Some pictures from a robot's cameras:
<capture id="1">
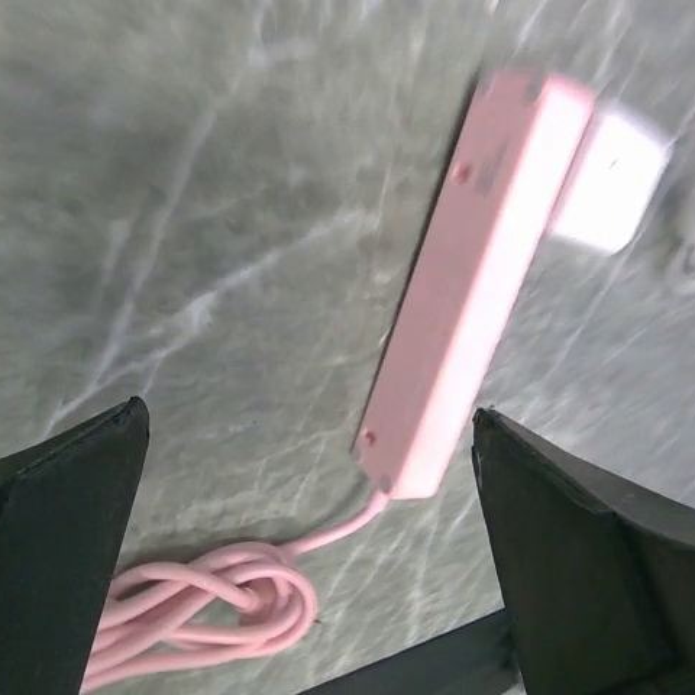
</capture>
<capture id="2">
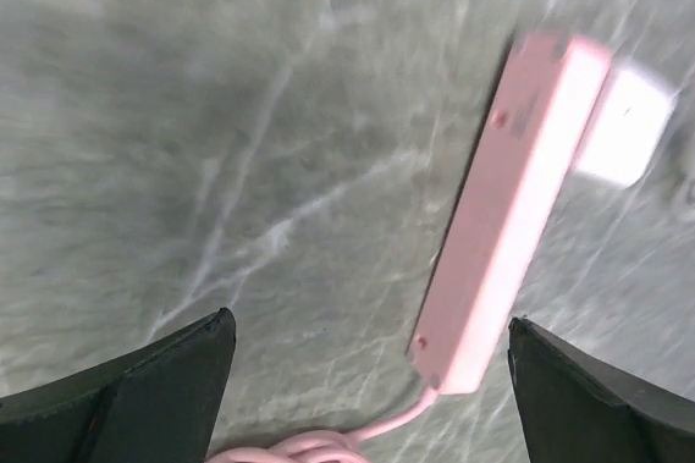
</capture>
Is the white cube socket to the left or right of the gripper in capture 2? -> right
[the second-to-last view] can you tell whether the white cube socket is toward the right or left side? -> right
